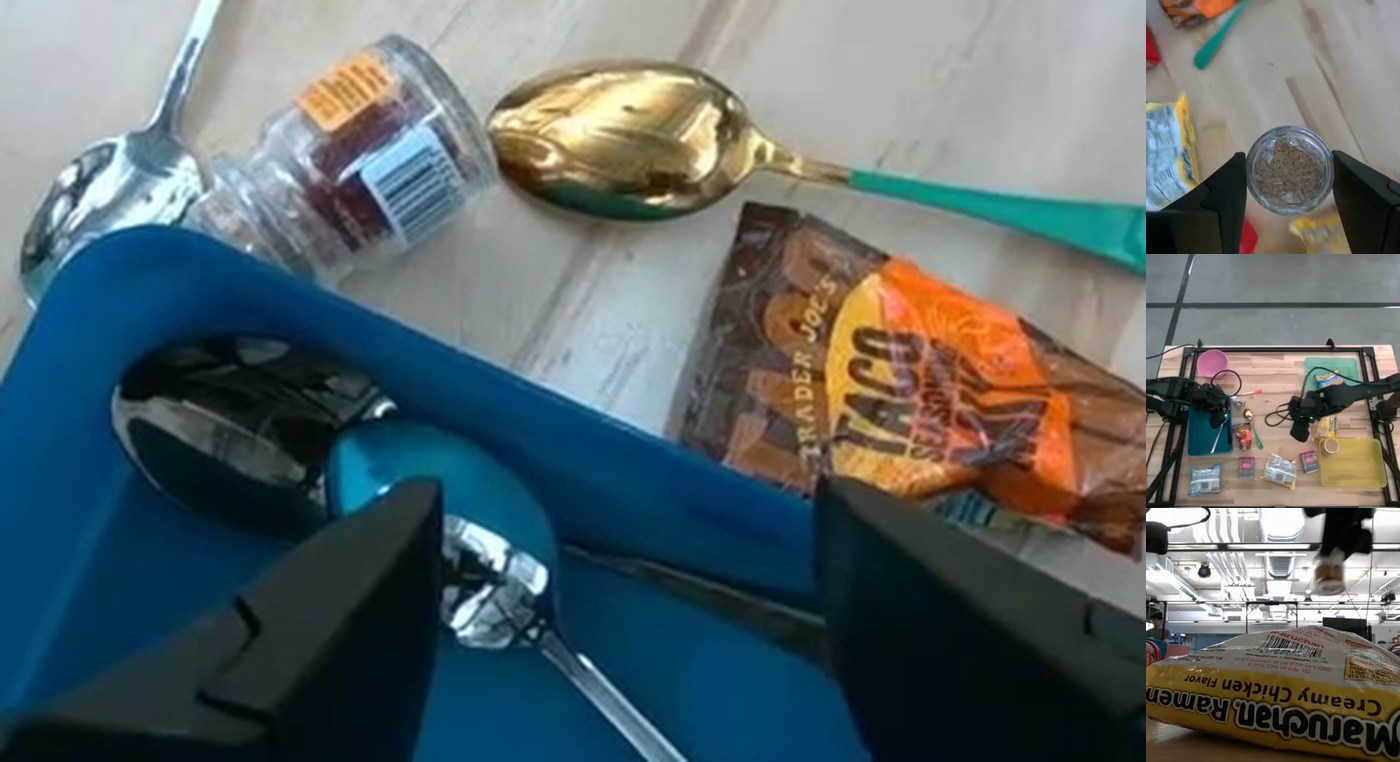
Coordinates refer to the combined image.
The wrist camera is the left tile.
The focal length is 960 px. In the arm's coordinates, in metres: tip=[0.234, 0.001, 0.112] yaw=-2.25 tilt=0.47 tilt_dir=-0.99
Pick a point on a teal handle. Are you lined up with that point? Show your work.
Teal handle: at (1014, 209)
Spot straight below the gripper: (527, 480)
Error right in the picture ≈ 0.132 m
Error up in the picture ≈ 0.069 m
Picture right, in the arm's axes = (cos(yaw), sin(yaw)) = (cos(-2.25), sin(-2.25)) = (-0.628, -0.778)
Picture up, in the arm's axes = (-sin(yaw), cos(yaw)) = (0.778, -0.628)
Move = error right · picture right + error up · picture up = 0.132 · (-0.628, -0.778) + 0.069 · (0.778, -0.628) = (-0.029, -0.146) m
Target = tip + move = (0.234, 0.001) + (-0.029, -0.146) = (0.205, -0.145) m
Distance to move = √((-0.029)² + (-0.146)²) = 0.149 m
Lined up (within 0.02 m)? 0.149 ≥ 0.02, so no
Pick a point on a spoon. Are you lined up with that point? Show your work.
Spoon: at (292, 434)
Spot straight below the gripper: (527, 480)
Error right in the picture ≈ -0.048 m
Error up in the picture ≈ 0.010 m
Picture right, in the arm's axes = (cos(yaw), sin(yaw)) = (cos(-2.25), sin(-2.25)) = (-0.628, -0.778)
Picture up, in the arm's axes = (-sin(yaw), cos(yaw)) = (0.778, -0.628)
Move = error right · picture right + error up · picture up = -0.048 · (-0.628, -0.778) + 0.010 · (0.778, -0.628) = (0.038, 0.031) m
Target = tip + move = (0.234, 0.001) + (0.038, 0.031) = (0.272, 0.032) m
Distance to move = √(0.038² + 0.031²) = 0.049 m
Lined up (within 0.02 m)? 0.049 ≥ 0.02, so no
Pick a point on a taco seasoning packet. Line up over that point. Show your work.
Taco seasoning packet: at (941, 402)
Spot straight below the gripper: (527, 480)
Error right in the picture ≈ 0.102 m
Error up in the picture ≈ 0.018 m
Picture right, in the arm's axes = (cos(yaw), sin(yaw)) = (cos(-2.25), sin(-2.25)) = (-0.628, -0.778)
Picture up, in the arm's axes = (-sin(yaw), cos(yaw)) = (0.778, -0.628)
Move = error right · picture right + error up · picture up = 0.102 · (-0.628, -0.778) + 0.018 · (0.778, -0.628) = (-0.050, -0.091) m
Target = tip + move = (0.234, 0.001) + (-0.050, -0.091) = (0.184, -0.090) m
Distance to move = √((-0.050)² + (-0.091)²) = 0.104 m
Lined up to begin with (within 0.02 m)? 0.104 ≥ 0.02, so no
